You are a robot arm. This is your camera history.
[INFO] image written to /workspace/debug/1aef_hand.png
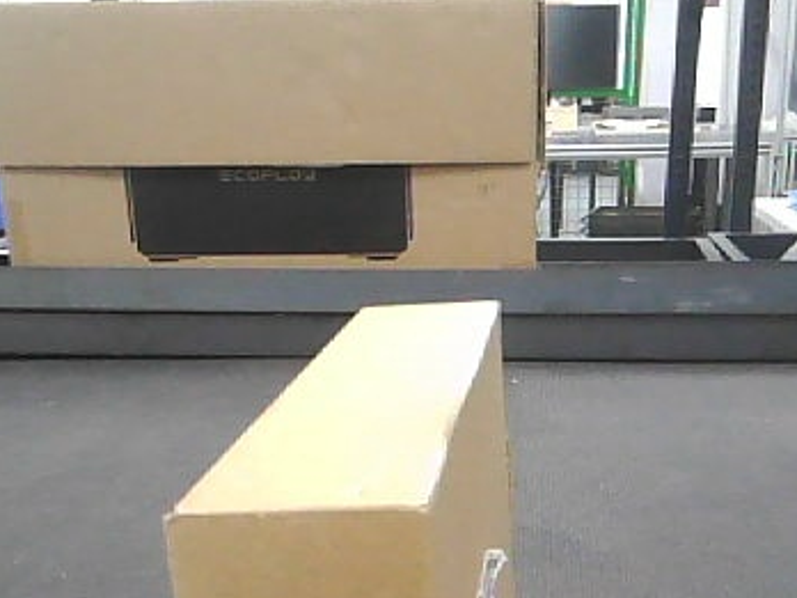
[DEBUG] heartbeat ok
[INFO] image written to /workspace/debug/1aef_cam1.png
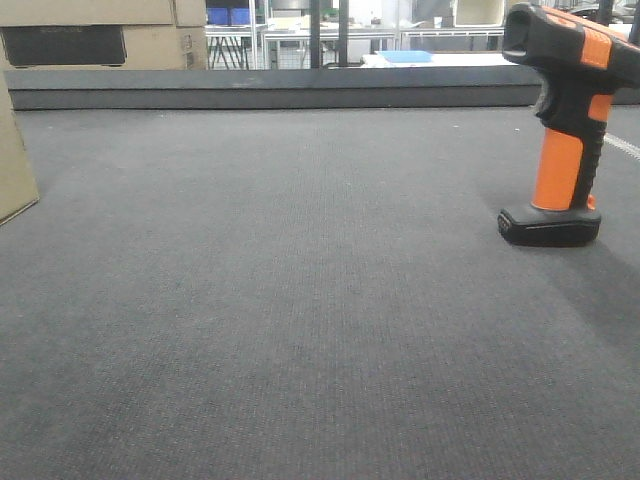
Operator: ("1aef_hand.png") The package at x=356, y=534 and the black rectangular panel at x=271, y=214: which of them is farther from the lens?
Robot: The black rectangular panel is further away.
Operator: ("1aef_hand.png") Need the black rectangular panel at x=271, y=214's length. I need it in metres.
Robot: Best guess, 0.240 m.
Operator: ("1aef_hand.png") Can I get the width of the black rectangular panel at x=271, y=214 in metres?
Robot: That'd be about 0.071 m.
